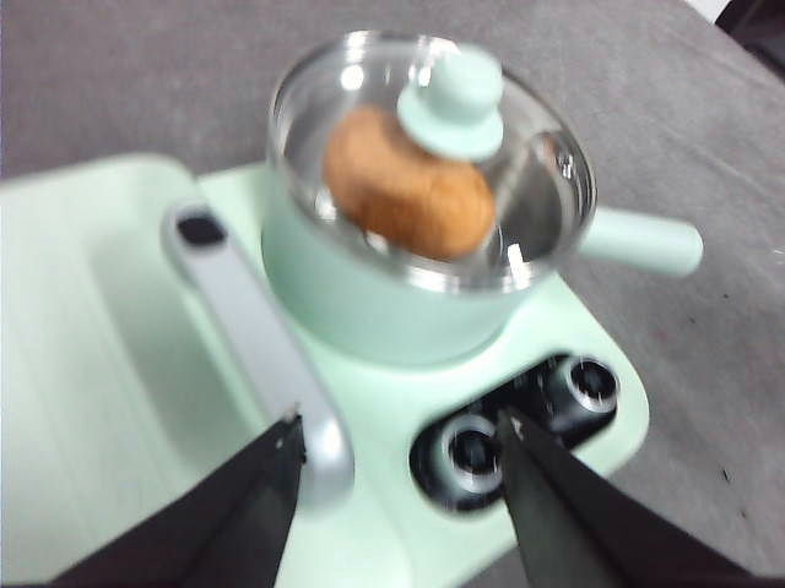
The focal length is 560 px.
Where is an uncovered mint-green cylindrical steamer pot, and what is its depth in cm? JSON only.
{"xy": [390, 305], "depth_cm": 24.1}
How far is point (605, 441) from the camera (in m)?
0.302
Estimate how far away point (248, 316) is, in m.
0.210
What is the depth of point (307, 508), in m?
0.210
